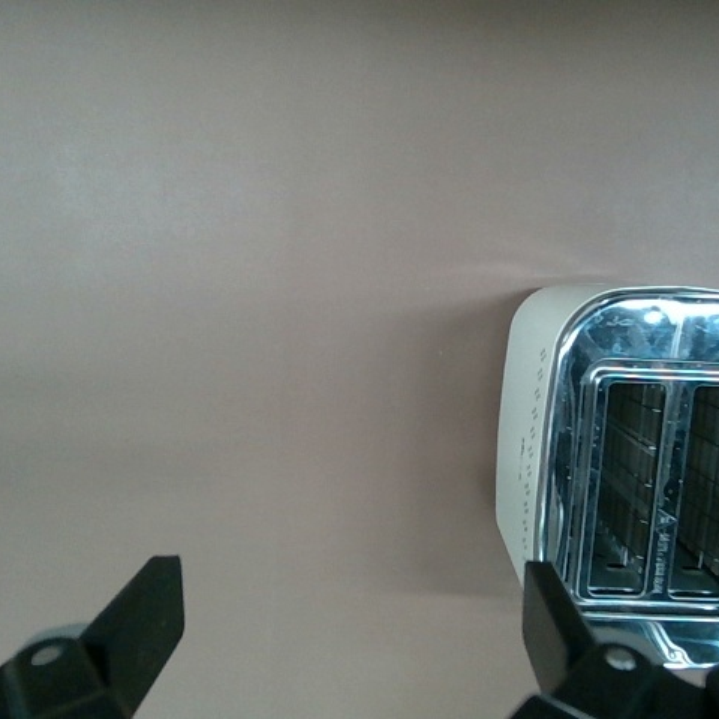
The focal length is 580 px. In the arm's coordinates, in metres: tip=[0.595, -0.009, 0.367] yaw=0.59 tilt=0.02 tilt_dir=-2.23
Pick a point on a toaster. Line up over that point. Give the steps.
Toaster: at (662, 466)
Spot straight below the gripper: (387, 378)
Error right in the picture ≈ 0.175 m
Error up in the picture ≈ -0.032 m
Picture right, in the arm's axes = (cos(yaw), sin(yaw)) = (cos(0.59), sin(0.59)) = (0.831, 0.556)
Picture up, in the arm's axes = (-sin(yaw), cos(yaw)) = (-0.556, 0.831)
Move = error right × picture right + error up × picture up = 0.175 × (0.831, 0.556) + (-0.032) × (-0.556, 0.831) = (0.163, 0.071) m
Goal = tip + move = (0.595, -0.009) + (0.163, 0.071) = (0.758, 0.062) m
Distance to move = √(0.163² + 0.071²) = 0.178 m
Lined up before the move (within 0.02 m)? 0.178 ≥ 0.02, so no
